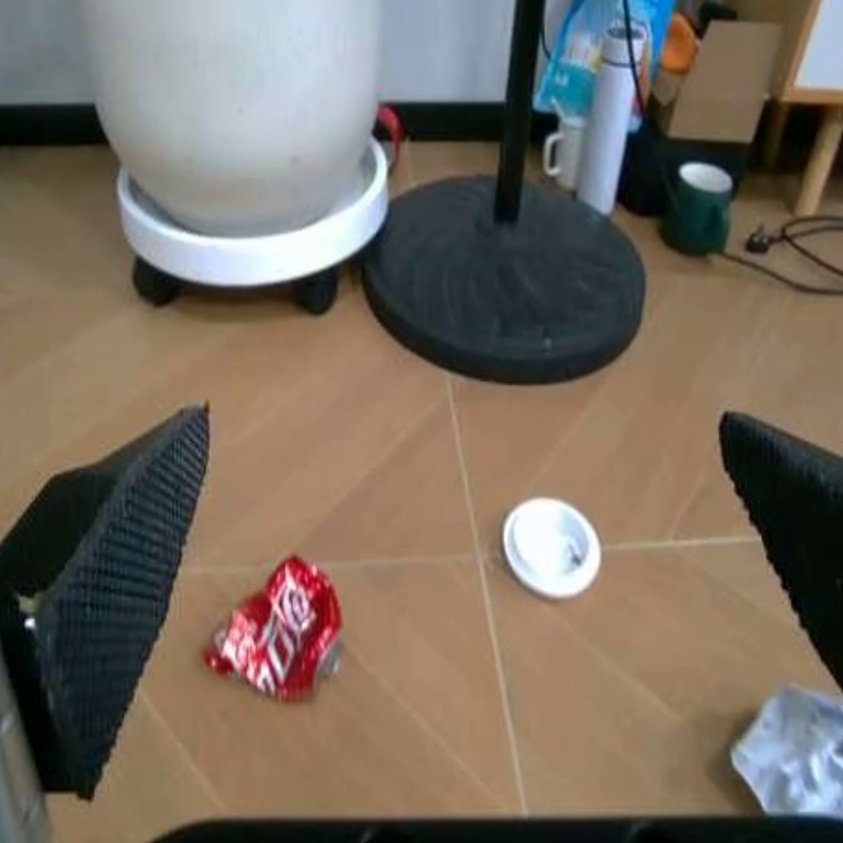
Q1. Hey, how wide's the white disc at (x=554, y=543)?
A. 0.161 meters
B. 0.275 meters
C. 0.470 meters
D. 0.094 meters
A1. D.

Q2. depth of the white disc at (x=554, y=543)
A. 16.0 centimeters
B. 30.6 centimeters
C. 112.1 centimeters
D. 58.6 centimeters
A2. D.

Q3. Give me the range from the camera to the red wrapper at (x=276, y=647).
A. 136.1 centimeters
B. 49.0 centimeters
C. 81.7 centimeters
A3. B.

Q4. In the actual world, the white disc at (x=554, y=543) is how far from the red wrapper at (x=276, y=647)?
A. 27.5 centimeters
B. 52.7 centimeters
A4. A.

